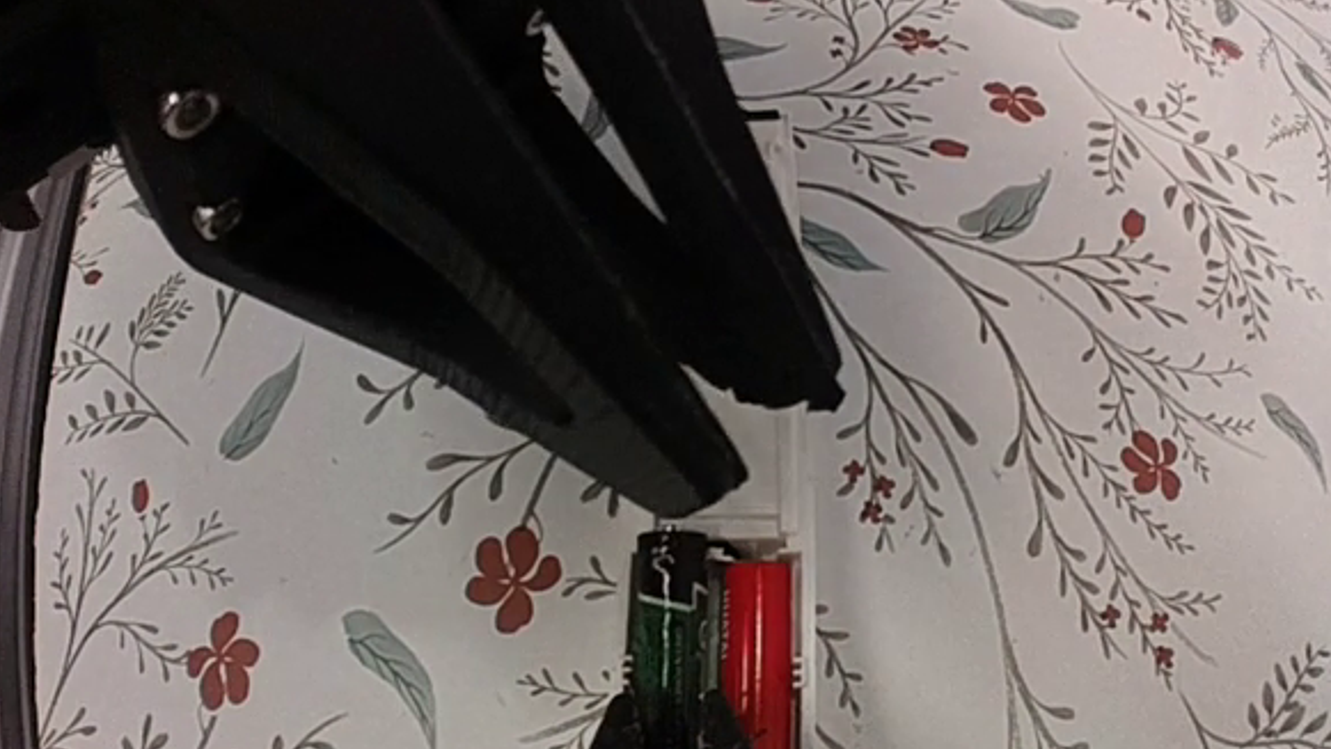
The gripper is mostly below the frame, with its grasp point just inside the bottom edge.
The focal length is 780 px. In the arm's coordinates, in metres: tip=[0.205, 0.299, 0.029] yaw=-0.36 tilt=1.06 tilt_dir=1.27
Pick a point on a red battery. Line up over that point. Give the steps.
Red battery: pixel (757, 669)
Going straight down, the gripper lands at: (666, 719)
Gap right in the picture ~ 0.012 m
Gap up in the picture ~ 0.008 m
Picture right, in the arm's axes = (cos(yaw), sin(yaw)) = (cos(-0.36), sin(-0.36)) = (0.936, -0.352)
Picture up, in the arm's axes = (-sin(yaw), cos(yaw)) = (0.352, 0.936)
Move = gap right * picture right + gap up * picture up = 0.012 * (0.936, -0.352) + 0.008 * (0.352, 0.936) = (0.014, 0.003) m
Target = tip + move = (0.205, 0.299) + (0.014, 0.003) = (0.219, 0.302) m
Distance to move = sqrt(0.014**2 + 0.003**2) = 0.014 m
Lined up to begin with (within 0.02 m)? 0.014 < 0.02, so yes
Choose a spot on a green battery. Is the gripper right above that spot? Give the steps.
Green battery: pixel (670, 564)
Going straight down, the gripper lands at: (666, 719)
Gap right in the picture ~ 0.001 m
Gap up in the picture ~ 0.022 m
Picture right, in the arm's axes = (cos(yaw), sin(yaw)) = (cos(-0.36), sin(-0.36)) = (0.936, -0.352)
Picture up, in the arm's axes = (-sin(yaw), cos(yaw)) = (0.352, 0.936)
Move = gap right * picture right + gap up * picture up = 0.001 * (0.936, -0.352) + 0.022 * (0.352, 0.936) = (0.009, 0.020) m
Target = tip + move = (0.205, 0.299) + (0.009, 0.020) = (0.214, 0.319) m
Distance to move = sqrt(0.009**2 + 0.020**2) = 0.022 m
Lined up (within 0.02 m)? 0.022 >= 0.02, so no
